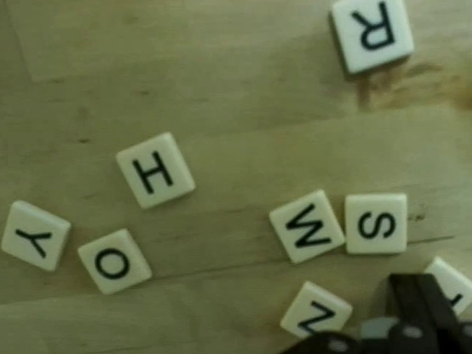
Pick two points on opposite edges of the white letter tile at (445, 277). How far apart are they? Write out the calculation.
True span ≈ 2.0 cm
Edge pixels: (430, 262), (470, 303)
Span in the image = √((470 - 430)² + (303 - 262)²) = 57 px
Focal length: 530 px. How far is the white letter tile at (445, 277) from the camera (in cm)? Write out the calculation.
Distance from the camera = focal length × true span / span in the image = 530 × 2.0 / 57 = 18.6 cm
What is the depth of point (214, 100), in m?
0.157
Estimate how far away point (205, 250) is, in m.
0.176
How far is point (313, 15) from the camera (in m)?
0.147
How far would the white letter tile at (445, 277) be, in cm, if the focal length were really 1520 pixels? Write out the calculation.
Distance from the camera = focal length × true span / span in the image = 1520 × 2.0 / 57 = 53.3 cm
